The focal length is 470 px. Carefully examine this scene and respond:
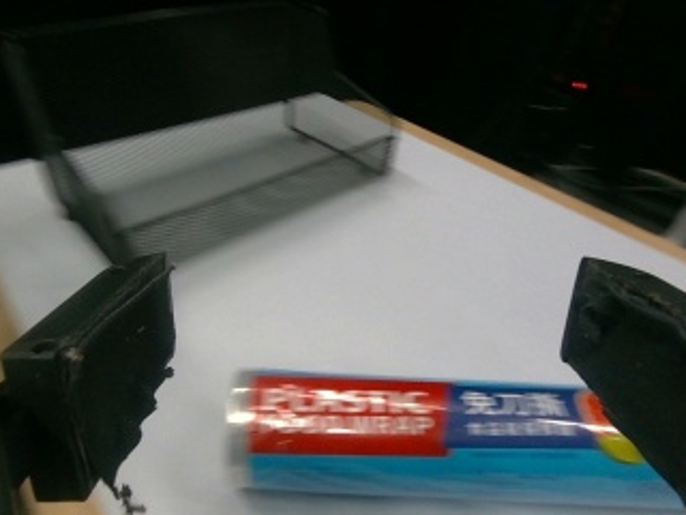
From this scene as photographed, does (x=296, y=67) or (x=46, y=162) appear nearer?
(x=46, y=162)

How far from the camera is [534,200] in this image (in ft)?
1.74

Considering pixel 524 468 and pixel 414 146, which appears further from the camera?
pixel 414 146

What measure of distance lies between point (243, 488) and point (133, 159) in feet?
1.29

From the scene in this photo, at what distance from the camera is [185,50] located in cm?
46.2

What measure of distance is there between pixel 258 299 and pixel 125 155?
27.1 centimetres

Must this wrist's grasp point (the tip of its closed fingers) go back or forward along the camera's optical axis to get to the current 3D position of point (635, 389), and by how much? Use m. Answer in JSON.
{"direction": "back", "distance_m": 0.035}

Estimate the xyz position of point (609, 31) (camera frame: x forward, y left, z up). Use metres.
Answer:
(1.853, -1.038, 0.882)

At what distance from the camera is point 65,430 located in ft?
0.19

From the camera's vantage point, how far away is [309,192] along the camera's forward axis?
44.8 cm

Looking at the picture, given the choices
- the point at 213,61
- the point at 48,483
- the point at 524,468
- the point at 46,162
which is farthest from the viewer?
the point at 213,61

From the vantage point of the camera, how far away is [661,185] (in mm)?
2034

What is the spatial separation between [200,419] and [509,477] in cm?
17.4

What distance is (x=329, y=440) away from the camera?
0.22m

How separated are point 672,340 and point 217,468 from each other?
0.24 metres

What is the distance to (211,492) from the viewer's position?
0.805 feet

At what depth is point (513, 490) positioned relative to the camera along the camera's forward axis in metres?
0.23

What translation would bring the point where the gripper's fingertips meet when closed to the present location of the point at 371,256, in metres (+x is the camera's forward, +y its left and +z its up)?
(0.308, -0.022, 0.007)

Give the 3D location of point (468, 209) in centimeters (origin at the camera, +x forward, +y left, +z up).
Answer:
(50.2, -13.3, 5.1)

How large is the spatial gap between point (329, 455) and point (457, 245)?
0.27 meters

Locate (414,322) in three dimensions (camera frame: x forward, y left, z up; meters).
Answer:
(0.361, -0.055, -0.050)

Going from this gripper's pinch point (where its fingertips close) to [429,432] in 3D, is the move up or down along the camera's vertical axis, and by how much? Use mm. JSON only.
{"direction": "down", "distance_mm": 78}

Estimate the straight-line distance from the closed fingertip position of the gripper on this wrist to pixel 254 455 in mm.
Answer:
145

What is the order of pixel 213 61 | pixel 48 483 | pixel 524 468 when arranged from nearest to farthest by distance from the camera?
pixel 48 483 → pixel 524 468 → pixel 213 61

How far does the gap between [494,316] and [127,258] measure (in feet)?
0.94

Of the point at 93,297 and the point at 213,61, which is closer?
the point at 93,297

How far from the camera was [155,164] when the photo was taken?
50.8 cm
